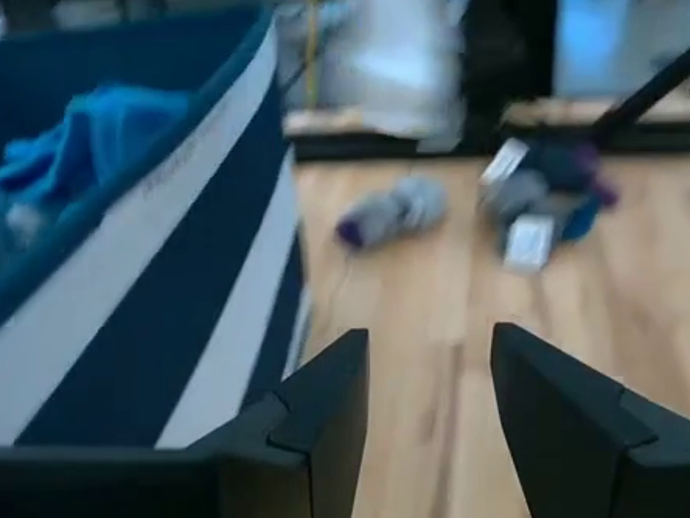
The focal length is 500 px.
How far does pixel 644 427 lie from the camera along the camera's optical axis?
59 mm

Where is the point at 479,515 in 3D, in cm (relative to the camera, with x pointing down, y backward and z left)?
(16.1, -30.7, -8.5)

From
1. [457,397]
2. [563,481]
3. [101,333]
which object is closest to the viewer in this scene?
[563,481]

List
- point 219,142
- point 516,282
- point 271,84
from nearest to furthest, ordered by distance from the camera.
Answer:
point 219,142
point 271,84
point 516,282

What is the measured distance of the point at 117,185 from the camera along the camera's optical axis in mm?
178

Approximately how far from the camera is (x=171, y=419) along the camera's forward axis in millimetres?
222

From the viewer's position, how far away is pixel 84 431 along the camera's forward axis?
0.171 meters

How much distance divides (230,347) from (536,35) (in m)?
0.949

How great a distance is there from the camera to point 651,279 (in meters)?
0.435

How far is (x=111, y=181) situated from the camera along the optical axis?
6.93 inches

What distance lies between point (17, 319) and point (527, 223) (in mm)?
433

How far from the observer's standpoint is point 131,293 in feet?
0.623

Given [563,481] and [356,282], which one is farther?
[356,282]

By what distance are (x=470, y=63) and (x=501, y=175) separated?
0.136 metres

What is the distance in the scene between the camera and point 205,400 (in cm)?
25.4

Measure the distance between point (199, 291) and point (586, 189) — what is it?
459mm

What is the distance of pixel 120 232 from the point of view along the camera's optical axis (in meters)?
0.182

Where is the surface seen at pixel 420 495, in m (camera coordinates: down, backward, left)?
(0.156, -0.326, -0.050)

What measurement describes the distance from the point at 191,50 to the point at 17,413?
30.9cm

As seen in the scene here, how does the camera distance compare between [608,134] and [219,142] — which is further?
[608,134]

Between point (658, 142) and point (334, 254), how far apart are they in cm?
42.4

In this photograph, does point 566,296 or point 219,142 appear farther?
point 566,296

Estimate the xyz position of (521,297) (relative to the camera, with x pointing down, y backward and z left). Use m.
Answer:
(0.035, -0.447, -0.161)
